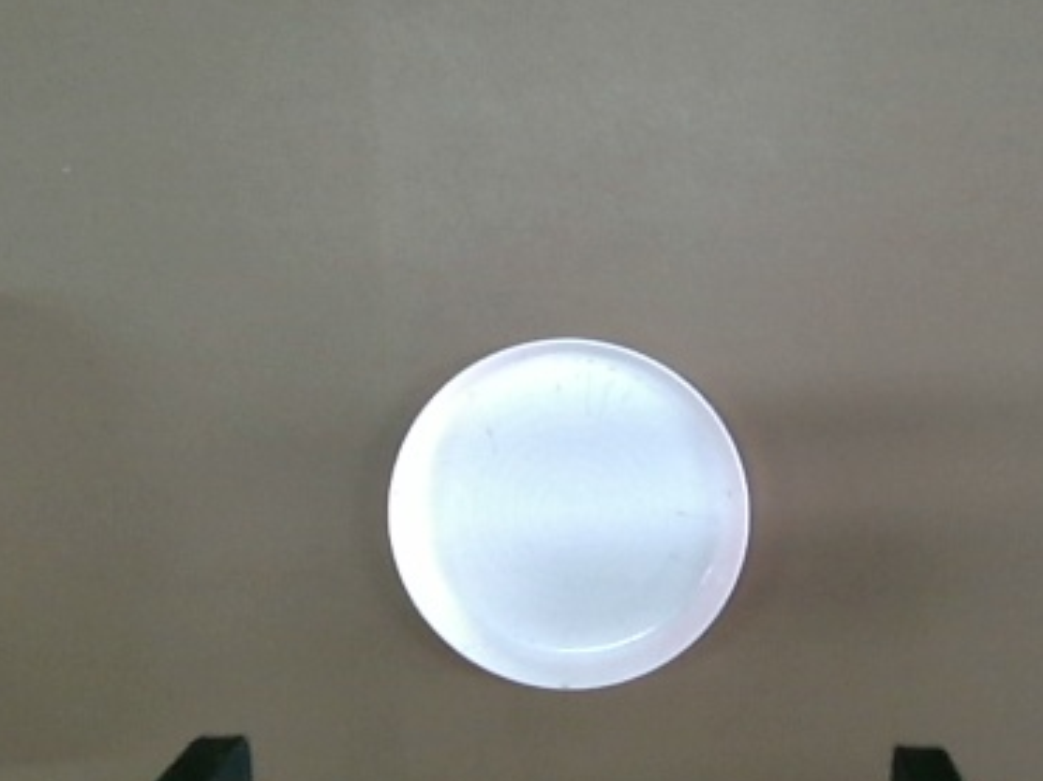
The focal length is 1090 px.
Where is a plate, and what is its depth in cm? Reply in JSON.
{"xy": [569, 484], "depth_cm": 57.4}
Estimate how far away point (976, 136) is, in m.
0.556
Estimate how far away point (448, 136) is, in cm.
55.3
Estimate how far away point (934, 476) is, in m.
0.576
